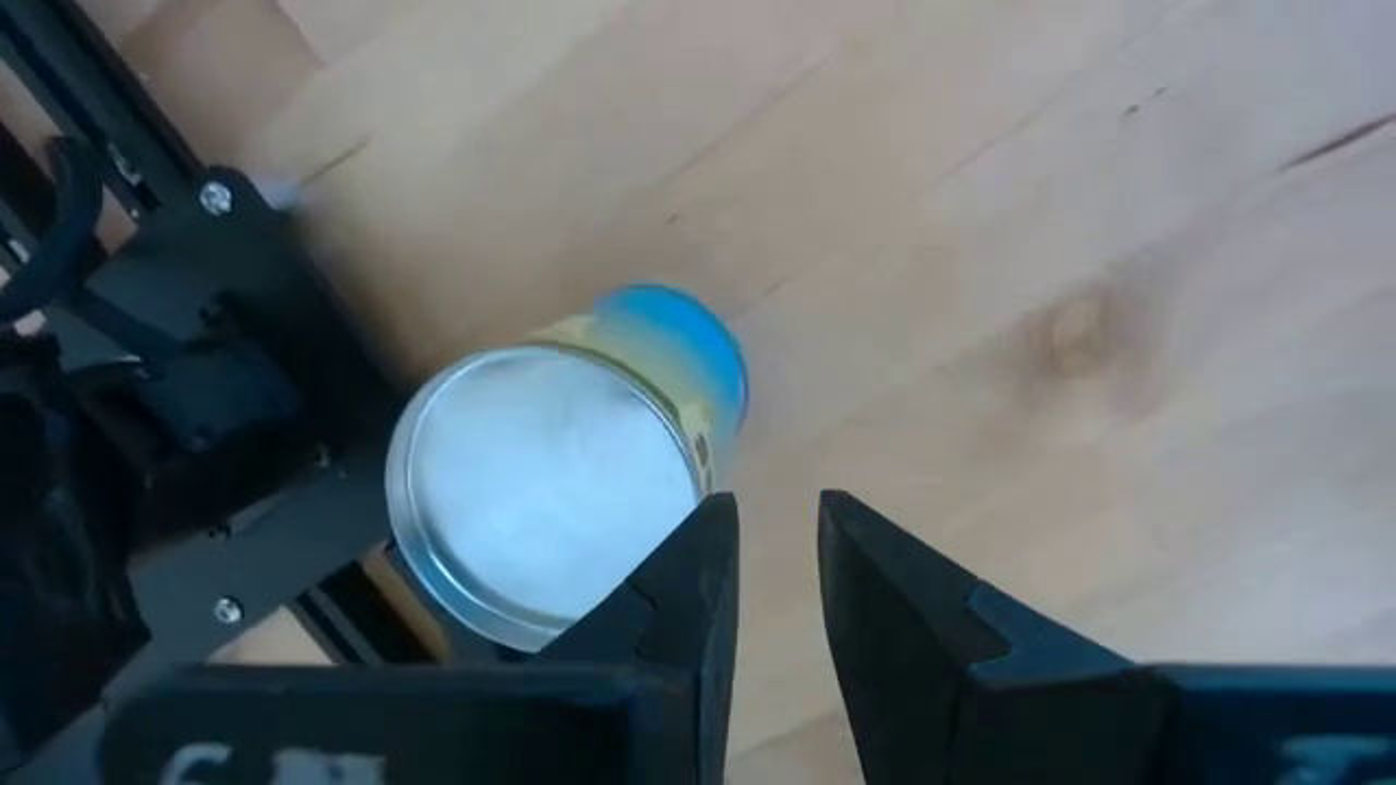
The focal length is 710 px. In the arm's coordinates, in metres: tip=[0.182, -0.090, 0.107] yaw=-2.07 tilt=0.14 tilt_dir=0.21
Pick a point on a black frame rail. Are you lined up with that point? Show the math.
Black frame rail: pixel (97, 94)
Where the gripper would land: (771, 365)
Gap right in the image ≈ -0.219 m
Gap up in the image ≈ 0.087 m
Image right, in the arm's axes = (cos(yaw), sin(yaw)) = (cos(-2.07), sin(-2.07)) = (-0.479, -0.878)
Image up, in the arm's axes = (-sin(yaw), cos(yaw)) = (0.878, -0.479)
Move = gap right × image right + gap up × image up = -0.219 × (-0.479, -0.878) + 0.087 × (0.878, -0.479) = (0.181, 0.151) m
Goal = tip + move = (0.182, -0.090) + (0.181, 0.151) = (0.363, 0.061) m
Distance to move = √(0.181² + 0.151²) = 0.236 m
Lined up (within 0.02 m)? 0.236 ≥ 0.02, so no
